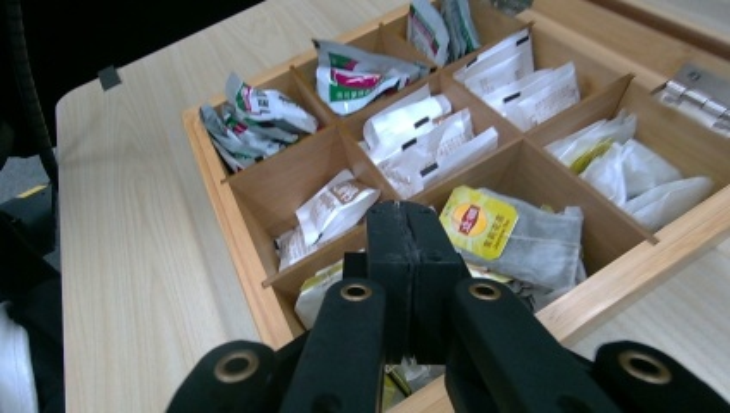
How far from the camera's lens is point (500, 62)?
22.9cm

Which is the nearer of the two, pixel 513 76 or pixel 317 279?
pixel 317 279

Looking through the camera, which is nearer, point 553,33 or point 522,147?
point 522,147

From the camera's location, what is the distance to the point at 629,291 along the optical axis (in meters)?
0.133

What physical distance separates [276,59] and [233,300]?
0.867 ft

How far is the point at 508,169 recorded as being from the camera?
0.192 m

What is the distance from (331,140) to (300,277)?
0.085 meters

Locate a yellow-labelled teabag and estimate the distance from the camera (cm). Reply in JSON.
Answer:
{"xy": [503, 233], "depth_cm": 17.0}

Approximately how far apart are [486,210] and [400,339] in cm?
10.7

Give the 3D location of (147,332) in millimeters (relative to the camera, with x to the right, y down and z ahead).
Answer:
(-141, 83, 242)

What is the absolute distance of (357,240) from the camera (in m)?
0.168

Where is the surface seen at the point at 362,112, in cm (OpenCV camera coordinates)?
(-0.1, -5.3, 21.3)

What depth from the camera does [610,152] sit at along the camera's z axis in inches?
6.72

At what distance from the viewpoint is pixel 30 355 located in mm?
285

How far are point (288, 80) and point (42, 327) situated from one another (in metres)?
0.288

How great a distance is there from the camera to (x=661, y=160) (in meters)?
0.186

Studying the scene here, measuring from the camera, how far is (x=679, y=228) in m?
0.143

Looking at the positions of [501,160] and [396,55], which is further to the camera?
[396,55]
